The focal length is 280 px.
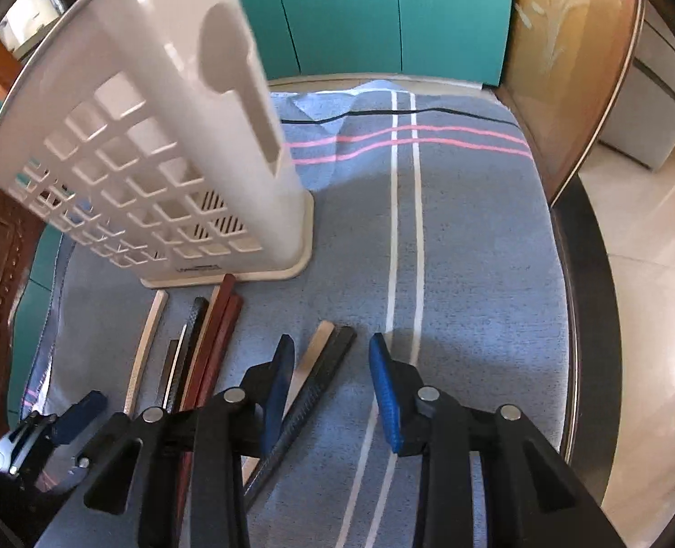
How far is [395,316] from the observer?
0.146 meters

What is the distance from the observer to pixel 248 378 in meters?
0.086

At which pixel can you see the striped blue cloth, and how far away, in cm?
(449, 250), 15.6 cm

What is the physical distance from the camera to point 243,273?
6.49 inches

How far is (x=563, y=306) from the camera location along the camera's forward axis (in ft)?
0.418

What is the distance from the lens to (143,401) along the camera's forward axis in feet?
0.475

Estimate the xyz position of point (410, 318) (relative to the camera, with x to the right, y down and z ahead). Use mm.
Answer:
(39, 24, 145)

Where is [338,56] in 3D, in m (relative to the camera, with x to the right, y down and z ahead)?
(0.010, -0.886, 0.880)

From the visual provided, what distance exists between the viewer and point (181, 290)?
173 mm

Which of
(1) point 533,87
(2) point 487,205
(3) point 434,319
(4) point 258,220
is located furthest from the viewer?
(1) point 533,87

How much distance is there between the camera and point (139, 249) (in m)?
0.134

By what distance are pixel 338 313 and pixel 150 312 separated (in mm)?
135

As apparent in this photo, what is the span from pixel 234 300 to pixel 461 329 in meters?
0.129

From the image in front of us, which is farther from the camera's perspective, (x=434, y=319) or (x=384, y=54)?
(x=384, y=54)

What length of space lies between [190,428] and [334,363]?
0.271 ft

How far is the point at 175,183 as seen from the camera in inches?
3.45

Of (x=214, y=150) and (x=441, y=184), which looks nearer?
(x=214, y=150)

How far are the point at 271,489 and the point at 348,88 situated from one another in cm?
122.9
